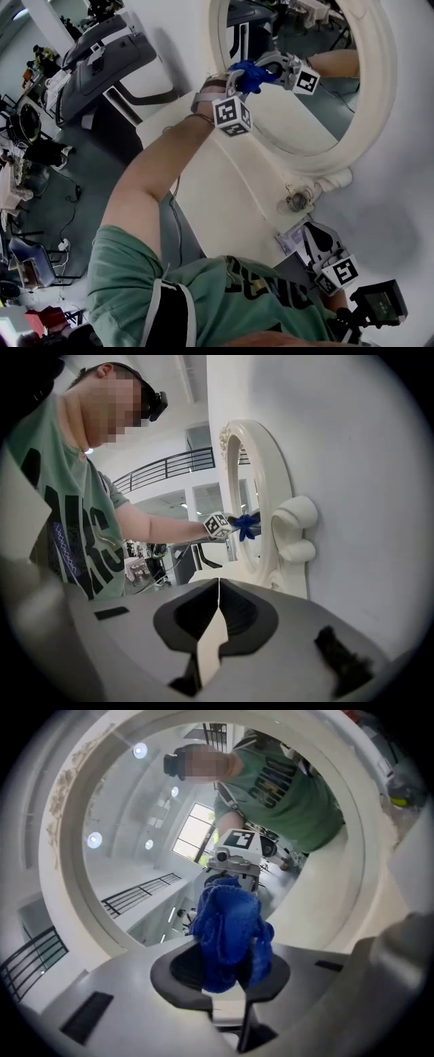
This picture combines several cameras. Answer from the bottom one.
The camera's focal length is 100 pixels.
- Tell me the distance from the camera to pixel [257, 954]. Tell me briefly.
- Somewhere near 2.7 inches.
- Next: pixel [207, 852] or pixel [234, 953], which is closer to the camera? Answer in a sentence.
- The nearer one is pixel [234, 953].
- Along the viewing direction, how far away is pixel [248, 942]? Answer in a sentence.
- The depth is 3.0 inches.
- Under 7 inches from the camera, pixel [215, 958]?
- Yes
- What depth does the camera see pixel [216, 968] at? Answer in a sentence.
- Pixel [216, 968] sits about 3.2 inches away.
- What's the length of the vector from pixel [257, 954] to pixel [207, 852]? Tell me briefly.
- Around 186.6 inches, point to point.
- How far does pixel [234, 953] sit from pixel [248, 942]? Tell me briefly.
- Around 0.7 inches, point to point.
